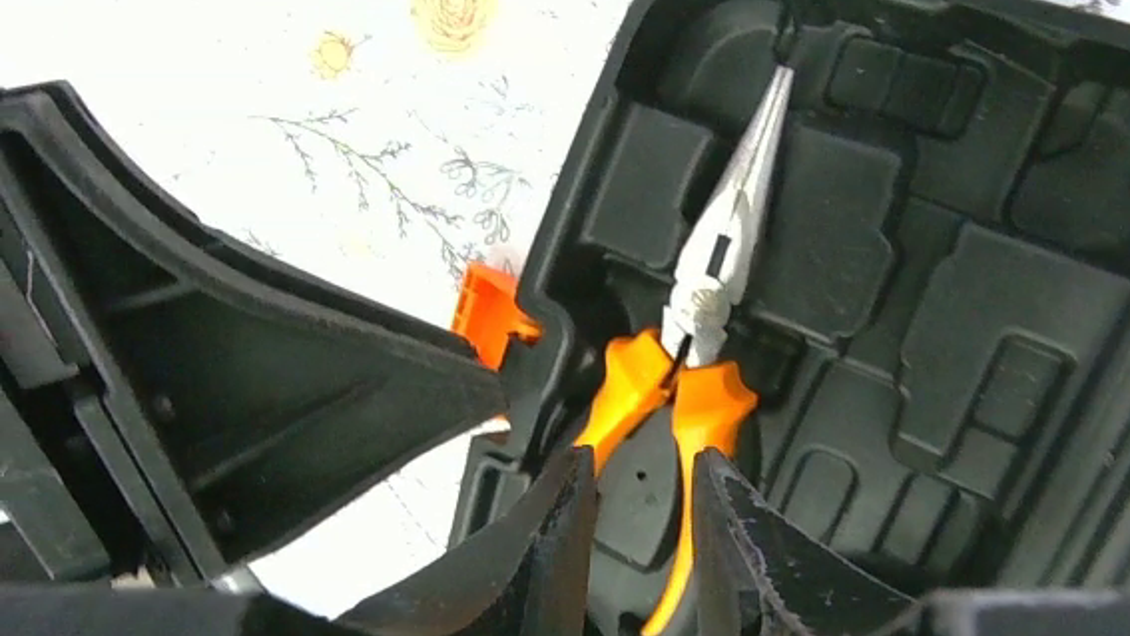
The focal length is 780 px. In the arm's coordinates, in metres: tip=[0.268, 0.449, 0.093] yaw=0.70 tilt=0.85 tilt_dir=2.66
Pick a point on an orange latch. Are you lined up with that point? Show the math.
Orange latch: pixel (489, 318)
Spot straight below the gripper: (727, 418)
Gap right in the image ~ -0.086 m
Gap up in the image ~ 0.023 m
Image right, in the arm's axes = (cos(yaw), sin(yaw)) = (cos(0.70), sin(0.70)) = (0.765, 0.644)
Image up, in the arm's axes = (-sin(yaw), cos(yaw)) = (-0.644, 0.765)
Move = gap right * image right + gap up * image up = -0.086 * (0.765, 0.644) + 0.023 * (-0.644, 0.765) = (-0.081, -0.038) m
Target = tip + move = (0.268, 0.449) + (-0.081, -0.038) = (0.187, 0.411) m
Distance to move = sqrt((-0.081)**2 + (-0.038)**2) = 0.089 m
Lined up (within 0.02 m)? 0.089 >= 0.02, so no
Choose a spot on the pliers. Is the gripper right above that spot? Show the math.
Pliers: pixel (674, 365)
Spot straight below the gripper: (727, 418)
Gap right in the image ~ -0.014 m
Gap up in the image ~ 0.013 m
Image right, in the arm's axes = (cos(yaw), sin(yaw)) = (cos(0.70), sin(0.70)) = (0.765, 0.644)
Image up, in the arm's axes = (-sin(yaw), cos(yaw)) = (-0.644, 0.765)
Move = gap right * image right + gap up * image up = -0.014 * (0.765, 0.644) + 0.013 * (-0.644, 0.765) = (-0.019, 0.001) m
Target = tip + move = (0.268, 0.449) + (-0.019, 0.001) = (0.249, 0.450) m
Distance to move = sqrt((-0.019)**2 + 0.001**2) = 0.019 m
Lined up (within 0.02 m)? 0.019 < 0.02, so yes
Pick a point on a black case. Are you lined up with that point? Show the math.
Black case: pixel (1003, 341)
Spot straight below the gripper: (727, 418)
Gap right in the image ~ 0.063 m
Gap up in the image ~ 0.021 m
Image right, in the arm's axes = (cos(yaw), sin(yaw)) = (cos(0.70), sin(0.70)) = (0.765, 0.644)
Image up, in the arm's axes = (-sin(yaw), cos(yaw)) = (-0.644, 0.765)
Move = gap right * image right + gap up * image up = 0.063 * (0.765, 0.644) + 0.021 * (-0.644, 0.765) = (0.035, 0.057) m
Target = tip + move = (0.268, 0.449) + (0.035, 0.057) = (0.303, 0.506) m
Distance to move = sqrt(0.035**2 + 0.057**2) = 0.067 m
Lined up (within 0.02 m)? 0.067 >= 0.02, so no
